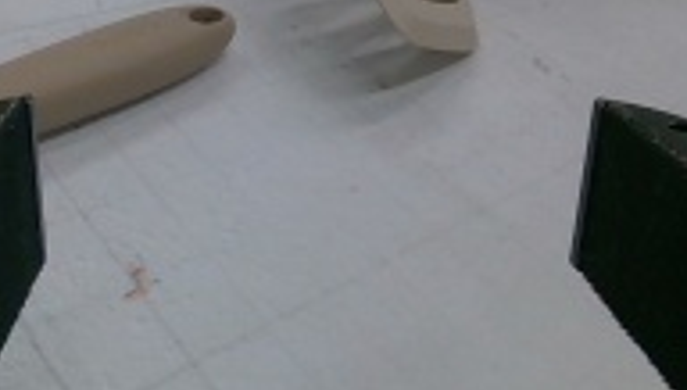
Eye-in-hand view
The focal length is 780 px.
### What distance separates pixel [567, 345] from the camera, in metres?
0.198 m

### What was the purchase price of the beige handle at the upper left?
The price cannot be determined from the photo.

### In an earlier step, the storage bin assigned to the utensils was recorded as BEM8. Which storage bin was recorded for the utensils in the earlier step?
The storage bin recorded for the utensils was BEM8.

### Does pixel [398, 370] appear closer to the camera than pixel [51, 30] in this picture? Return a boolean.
True

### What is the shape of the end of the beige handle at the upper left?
Rounded.

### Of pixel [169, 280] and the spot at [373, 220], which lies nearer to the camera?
Pixel [169, 280]

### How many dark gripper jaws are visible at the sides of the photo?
Two dark gripper jaws are visible.

